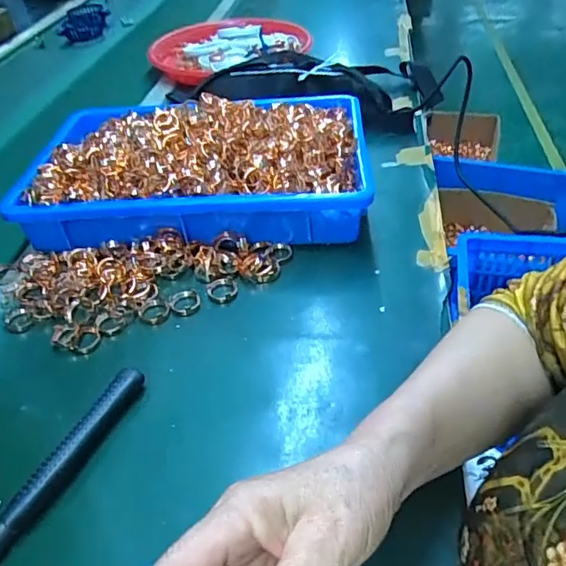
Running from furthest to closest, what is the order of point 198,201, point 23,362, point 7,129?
1. point 7,129
2. point 198,201
3. point 23,362

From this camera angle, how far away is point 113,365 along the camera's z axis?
424mm

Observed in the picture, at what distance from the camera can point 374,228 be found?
551 mm

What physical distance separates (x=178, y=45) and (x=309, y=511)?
91.9cm

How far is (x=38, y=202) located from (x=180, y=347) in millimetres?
207

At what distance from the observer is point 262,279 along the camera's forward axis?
1.609 ft

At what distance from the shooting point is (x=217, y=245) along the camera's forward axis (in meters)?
0.514

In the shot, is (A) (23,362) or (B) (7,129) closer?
(A) (23,362)

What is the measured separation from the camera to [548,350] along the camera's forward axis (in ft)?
1.063

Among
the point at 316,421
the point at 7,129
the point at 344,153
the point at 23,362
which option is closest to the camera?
the point at 316,421

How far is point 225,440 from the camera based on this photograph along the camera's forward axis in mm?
369

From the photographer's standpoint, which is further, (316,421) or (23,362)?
(23,362)

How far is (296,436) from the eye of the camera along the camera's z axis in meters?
0.368

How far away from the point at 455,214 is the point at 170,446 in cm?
118.7

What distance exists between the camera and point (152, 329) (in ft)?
1.493

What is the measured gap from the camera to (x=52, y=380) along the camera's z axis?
41.9 cm

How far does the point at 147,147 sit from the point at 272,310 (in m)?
0.204

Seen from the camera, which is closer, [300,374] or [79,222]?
[300,374]

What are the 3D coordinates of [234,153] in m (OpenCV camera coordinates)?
(-0.048, -0.126, 0.513)

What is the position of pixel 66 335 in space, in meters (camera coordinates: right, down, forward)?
(-0.186, 0.045, 0.443)

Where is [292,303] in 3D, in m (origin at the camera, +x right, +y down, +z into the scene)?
(0.008, 0.018, 0.467)

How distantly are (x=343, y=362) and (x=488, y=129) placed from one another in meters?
1.506

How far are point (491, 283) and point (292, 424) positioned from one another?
86.6 centimetres
